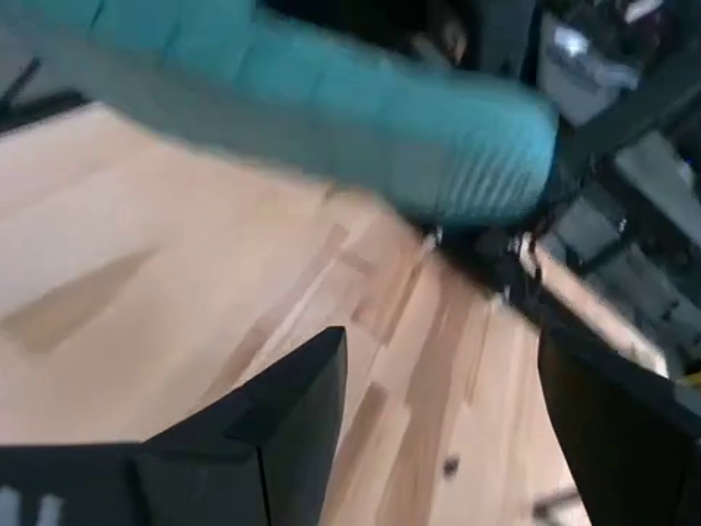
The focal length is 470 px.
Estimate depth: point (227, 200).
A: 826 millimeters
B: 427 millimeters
B
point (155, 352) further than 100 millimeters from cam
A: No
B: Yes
B
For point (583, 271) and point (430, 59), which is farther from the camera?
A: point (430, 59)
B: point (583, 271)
B
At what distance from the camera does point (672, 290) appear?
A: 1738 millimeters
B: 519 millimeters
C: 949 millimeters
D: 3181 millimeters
D
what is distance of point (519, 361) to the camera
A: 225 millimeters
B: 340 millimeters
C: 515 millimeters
C
